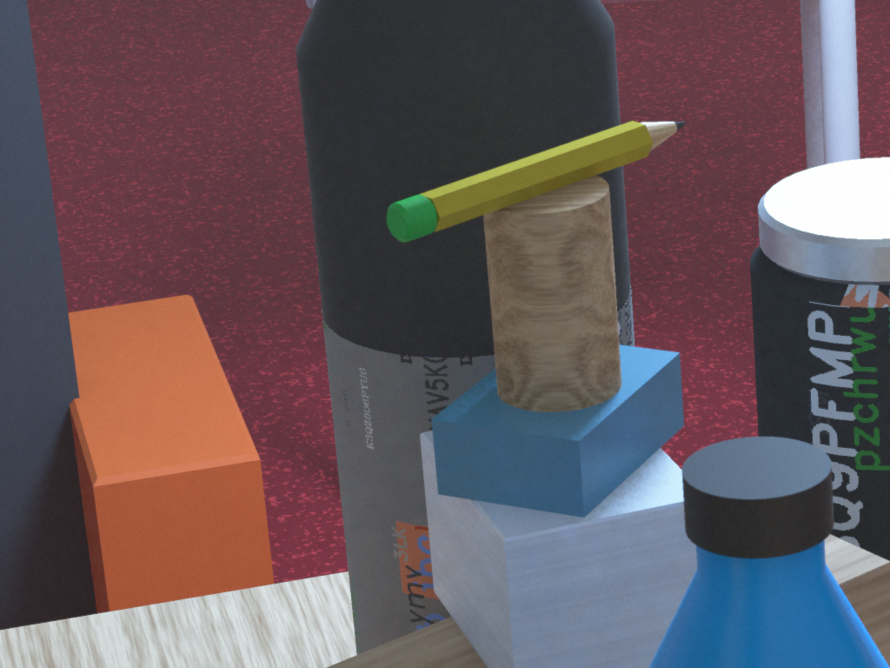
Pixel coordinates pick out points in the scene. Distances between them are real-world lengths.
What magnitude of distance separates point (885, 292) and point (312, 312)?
2161 millimetres

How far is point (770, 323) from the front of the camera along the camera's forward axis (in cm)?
100.4

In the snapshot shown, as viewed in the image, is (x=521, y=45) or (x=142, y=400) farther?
(x=142, y=400)

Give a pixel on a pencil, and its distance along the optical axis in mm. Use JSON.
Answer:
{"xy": [525, 178], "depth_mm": 808}

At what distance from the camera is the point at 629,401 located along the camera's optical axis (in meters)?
0.83

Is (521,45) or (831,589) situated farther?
(521,45)

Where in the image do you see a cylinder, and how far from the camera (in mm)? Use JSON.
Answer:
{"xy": [554, 299], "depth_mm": 813}

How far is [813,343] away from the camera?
3.248 feet

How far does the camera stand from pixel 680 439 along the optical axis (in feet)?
9.12

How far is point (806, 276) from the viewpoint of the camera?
98.9 centimetres

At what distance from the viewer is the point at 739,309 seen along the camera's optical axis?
3.04m

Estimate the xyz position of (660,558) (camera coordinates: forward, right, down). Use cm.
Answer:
(82.2, 5.4, 5.7)

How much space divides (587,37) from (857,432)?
184 mm

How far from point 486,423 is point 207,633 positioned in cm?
29.2

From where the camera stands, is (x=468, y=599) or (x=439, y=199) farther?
(x=468, y=599)

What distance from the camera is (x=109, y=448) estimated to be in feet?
7.28

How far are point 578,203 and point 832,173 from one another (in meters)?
0.24

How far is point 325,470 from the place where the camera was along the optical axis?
9.121 feet

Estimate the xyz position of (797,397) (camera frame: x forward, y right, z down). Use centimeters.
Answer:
(100.2, 10.8, 2.0)
